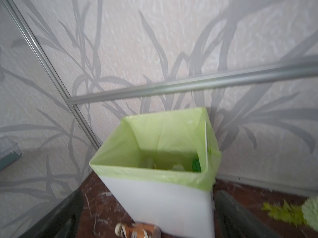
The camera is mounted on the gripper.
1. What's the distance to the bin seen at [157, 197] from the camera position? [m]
The depth is 0.314 meters.
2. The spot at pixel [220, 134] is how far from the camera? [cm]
Estimated at 49.4 centimeters.
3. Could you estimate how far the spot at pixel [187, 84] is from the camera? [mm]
Maybe 411 millimeters.
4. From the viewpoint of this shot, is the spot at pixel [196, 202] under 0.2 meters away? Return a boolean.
false
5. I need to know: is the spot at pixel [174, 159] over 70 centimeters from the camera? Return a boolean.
false
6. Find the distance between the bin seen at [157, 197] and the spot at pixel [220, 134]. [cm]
They're about 30.7 centimeters apart.
